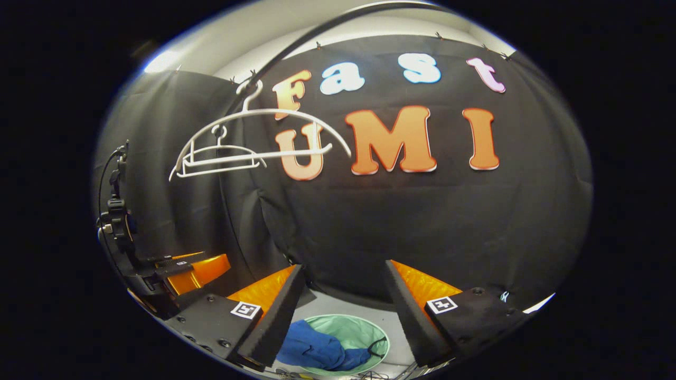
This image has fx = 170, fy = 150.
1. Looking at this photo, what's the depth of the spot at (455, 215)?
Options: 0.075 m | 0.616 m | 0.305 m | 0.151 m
0.616 m
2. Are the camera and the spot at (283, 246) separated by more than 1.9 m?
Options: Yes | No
No
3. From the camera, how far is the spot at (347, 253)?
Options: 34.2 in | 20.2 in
34.2 in
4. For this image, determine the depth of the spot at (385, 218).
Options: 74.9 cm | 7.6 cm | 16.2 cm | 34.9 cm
74.9 cm
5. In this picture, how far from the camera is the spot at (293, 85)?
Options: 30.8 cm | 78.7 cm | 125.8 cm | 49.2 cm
78.7 cm
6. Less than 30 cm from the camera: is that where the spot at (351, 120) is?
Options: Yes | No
No
